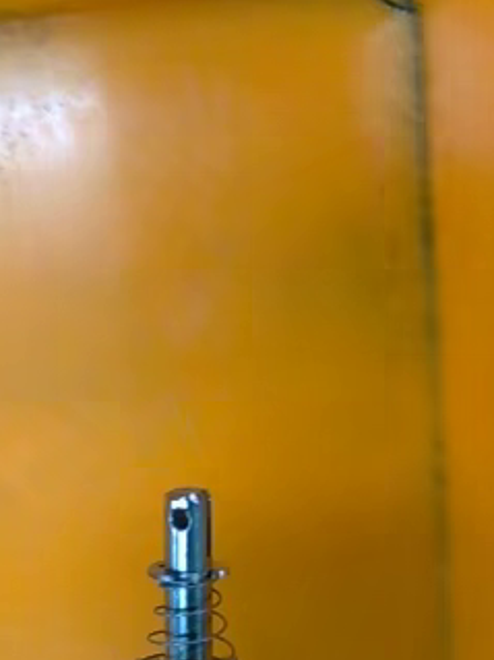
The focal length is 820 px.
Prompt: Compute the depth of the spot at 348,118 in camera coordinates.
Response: Relative to the camera, the spot at 348,118 sits at a depth of 15.5 cm.

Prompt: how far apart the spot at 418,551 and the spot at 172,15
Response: The spot at 418,551 and the spot at 172,15 sit about 11.5 cm from each other.

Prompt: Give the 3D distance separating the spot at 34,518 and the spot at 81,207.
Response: The segment joining the spot at 34,518 and the spot at 81,207 has a length of 6.4 cm.

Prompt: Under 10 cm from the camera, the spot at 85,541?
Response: No

